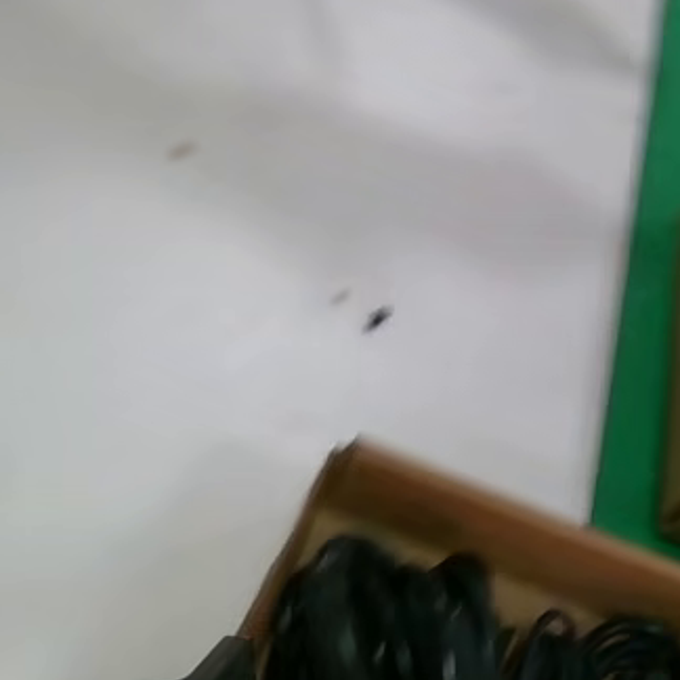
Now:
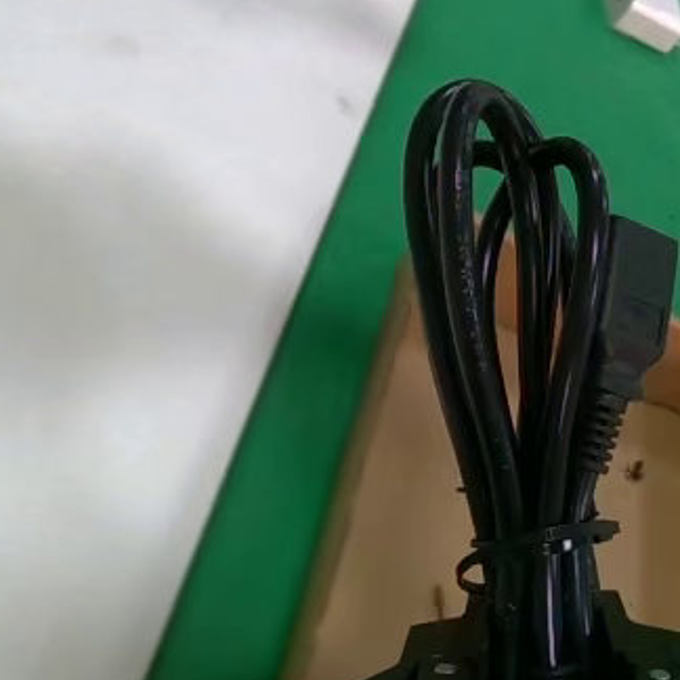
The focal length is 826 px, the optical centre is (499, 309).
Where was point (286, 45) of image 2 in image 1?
[582, 82]
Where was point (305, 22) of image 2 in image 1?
[589, 66]
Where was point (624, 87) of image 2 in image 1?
out of view
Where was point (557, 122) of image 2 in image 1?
out of view
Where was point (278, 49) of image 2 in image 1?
[578, 85]
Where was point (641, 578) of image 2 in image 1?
out of view
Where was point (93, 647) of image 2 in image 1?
[568, 403]
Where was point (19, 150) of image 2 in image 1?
[465, 150]
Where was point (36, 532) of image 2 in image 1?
[527, 345]
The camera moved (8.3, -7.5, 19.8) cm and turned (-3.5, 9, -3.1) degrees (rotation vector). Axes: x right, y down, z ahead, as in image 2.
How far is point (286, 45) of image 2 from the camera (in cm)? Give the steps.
Same point in image 1: (582, 82)
Lens distortion: small
With the camera's turn undone = (582, 82) rotated by (3.5, -9, 3.1) degrees = (466, 29)
Parallax in x = 466 - 286 = 180 px
Pixels from centre = 466 - 499 = -33 px
Depth = (focal length * move right - pixels from centre * move ahead) / parallax = (826 * 8.3 - (-33) * 19.8) / 180 = (6855.8 - (-653.4)) / 180 = 7509.2 / 180 = 41.7 cm
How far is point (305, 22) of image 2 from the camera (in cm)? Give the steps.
Same point in image 1: (589, 66)
Lens distortion: small
With the camera's turn undone = (589, 66) rotated by (3.5, -9, 3.1) degrees = (474, 14)
Parallax in x = 474 - 305 = 169 px
Pixels from centre = 474 - 499 = -25 px
Depth = (focal length * move right - pixels from centre * move ahead) / parallax = (826 * 8.3 - (-25) * 19.8) / 169 = (6855.8 - (-495)) / 169 = 7350.8 / 169 = 43.5 cm
